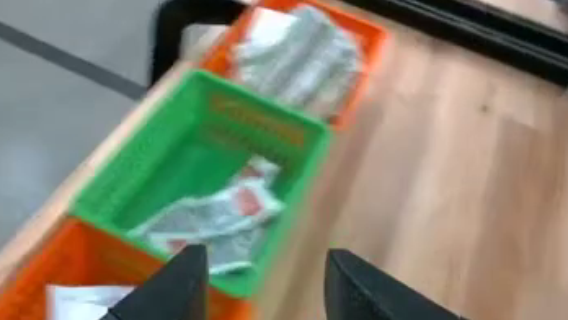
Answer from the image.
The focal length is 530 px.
**If someone slid the orange basket located at <281, 0> over to the green basket located at <213, 126>, would it travel up or down in the frame?**
down

**Which sideways move, left or right, gets the gripper away from the green basket located at <213, 126>?**
right

**Should the gripper move right or left so that it ends up closer to the orange basket located at <281, 0>?**
right

